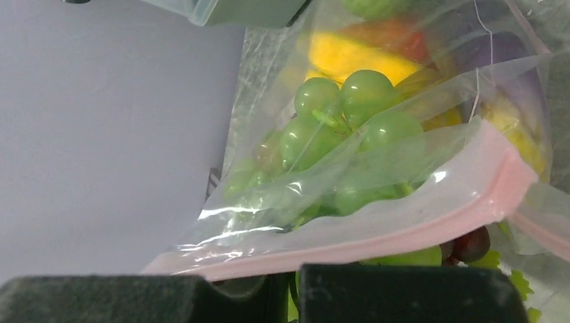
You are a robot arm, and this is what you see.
nearer item, the spot at pixel <559, 186> vs the spot at pixel <79, 203>: the spot at pixel <559, 186>
range the spot at pixel <159, 56> to the spot at pixel <149, 189>: 219 millimetres
camera-to-spot at pixel <53, 239> distance: 569 millimetres
camera-to-spot at pixel <159, 56> distance: 530 millimetres
viewer distance to the spot at pixel <149, 189>: 616 millimetres
depth of the spot at pixel <140, 85>: 535 millimetres
camera-to-spot at pixel <24, 222> distance: 538 millimetres
line length the spot at pixel <79, 203> to the spot at pixel <140, 85>: 206 millimetres
